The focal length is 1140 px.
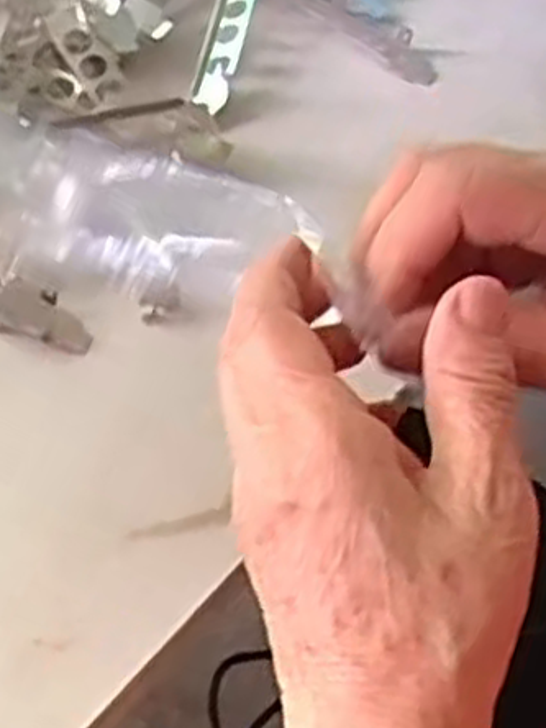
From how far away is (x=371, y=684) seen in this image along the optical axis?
27.5 cm

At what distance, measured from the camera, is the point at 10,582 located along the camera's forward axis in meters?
0.401

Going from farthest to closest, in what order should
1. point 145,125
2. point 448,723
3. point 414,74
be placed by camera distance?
point 414,74, point 145,125, point 448,723

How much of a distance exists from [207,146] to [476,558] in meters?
0.279

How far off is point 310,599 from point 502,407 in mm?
71

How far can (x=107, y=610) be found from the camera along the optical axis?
1.306 ft

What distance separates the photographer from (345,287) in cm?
35.0

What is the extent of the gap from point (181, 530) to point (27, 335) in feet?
0.353

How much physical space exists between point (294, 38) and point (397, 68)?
5.3cm

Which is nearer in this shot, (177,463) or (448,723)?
(448,723)

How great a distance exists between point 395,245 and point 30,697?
196 millimetres

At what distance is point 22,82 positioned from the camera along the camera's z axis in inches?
20.45

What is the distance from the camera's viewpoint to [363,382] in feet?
1.235

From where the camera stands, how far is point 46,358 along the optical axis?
45.7 cm

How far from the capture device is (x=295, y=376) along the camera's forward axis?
29.9cm

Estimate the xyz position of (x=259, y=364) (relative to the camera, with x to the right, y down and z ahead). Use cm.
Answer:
(-0.3, 0.0, 30.9)

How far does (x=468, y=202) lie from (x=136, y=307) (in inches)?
7.21

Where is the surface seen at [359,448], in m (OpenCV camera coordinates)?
(0.022, 0.022, 0.288)

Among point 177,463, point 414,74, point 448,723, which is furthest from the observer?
point 414,74

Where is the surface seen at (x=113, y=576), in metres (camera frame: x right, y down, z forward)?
(-0.057, 0.076, 0.405)

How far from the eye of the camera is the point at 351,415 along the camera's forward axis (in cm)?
29.3
